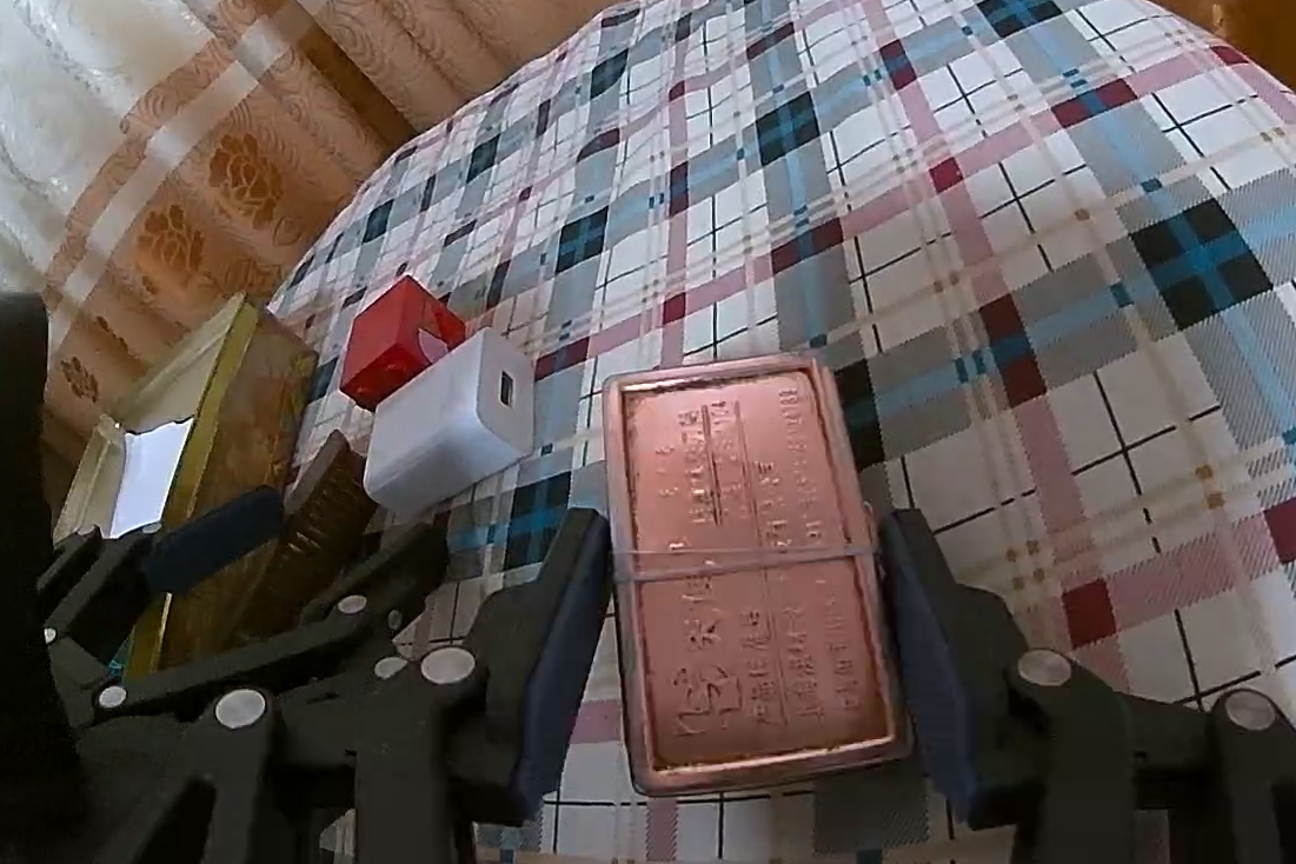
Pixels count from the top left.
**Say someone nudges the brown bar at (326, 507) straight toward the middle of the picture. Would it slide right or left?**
right

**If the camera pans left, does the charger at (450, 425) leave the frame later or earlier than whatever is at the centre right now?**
later

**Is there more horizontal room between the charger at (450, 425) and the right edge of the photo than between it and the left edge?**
yes

